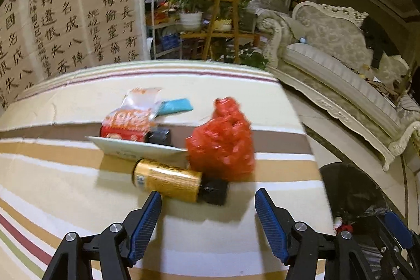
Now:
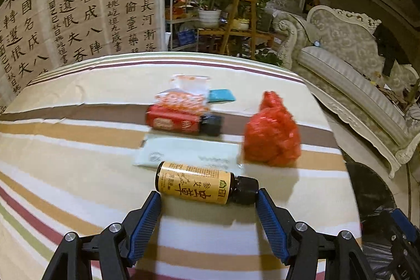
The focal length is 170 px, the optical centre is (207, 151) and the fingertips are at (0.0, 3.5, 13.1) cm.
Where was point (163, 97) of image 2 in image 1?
[112, 117]
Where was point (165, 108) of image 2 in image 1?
[115, 128]
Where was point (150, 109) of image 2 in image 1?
[102, 130]
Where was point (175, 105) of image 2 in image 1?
[124, 124]
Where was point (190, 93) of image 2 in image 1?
[138, 109]
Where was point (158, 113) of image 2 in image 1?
[109, 132]
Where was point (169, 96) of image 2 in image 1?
[117, 115]
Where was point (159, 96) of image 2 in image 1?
[109, 117]
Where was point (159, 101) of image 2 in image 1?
[109, 122]
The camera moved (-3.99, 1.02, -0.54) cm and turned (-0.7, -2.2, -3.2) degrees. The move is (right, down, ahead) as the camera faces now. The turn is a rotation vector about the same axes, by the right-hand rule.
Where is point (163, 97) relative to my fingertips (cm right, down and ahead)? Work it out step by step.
Match in image 1: (112, 117)
Lens distortion: too large to triangulate
Estimated depth ≈ 14.6 cm
Right of the camera ≈ -4.0 cm
Down from the camera ≈ -4.9 cm
From the fingertips = (right, down, depth) − fingertips = (-4.0, -4.9, 14.6) − (0.0, 3.5, 13.1) = (-4.0, -8.4, 1.5) cm
Between the fingers? no
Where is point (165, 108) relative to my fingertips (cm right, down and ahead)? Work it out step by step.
Match in image 1: (115, 128)
Lens distortion: too large to triangulate
Estimated depth ≈ 14.6 cm
Right of the camera ≈ -3.8 cm
Down from the camera ≈ -3.8 cm
From the fingertips = (right, down, depth) − fingertips = (-3.8, -3.8, 14.6) − (0.0, 3.5, 13.1) = (-3.8, -7.3, 1.5) cm
Between the fingers? no
